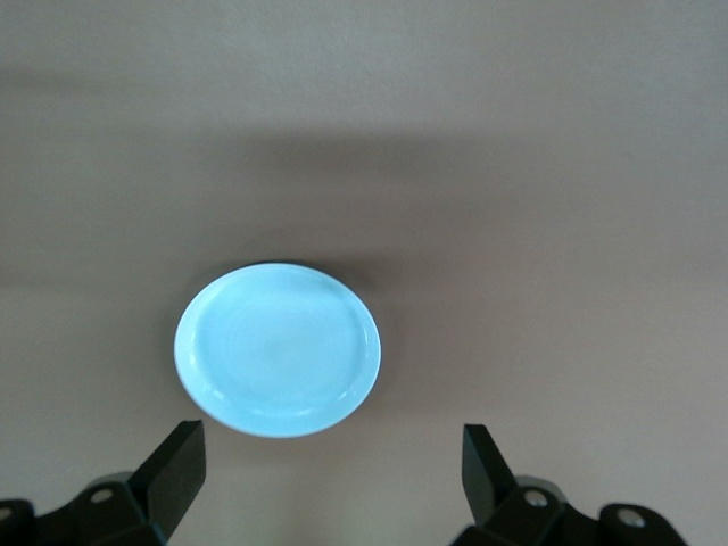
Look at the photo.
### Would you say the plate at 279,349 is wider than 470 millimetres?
No

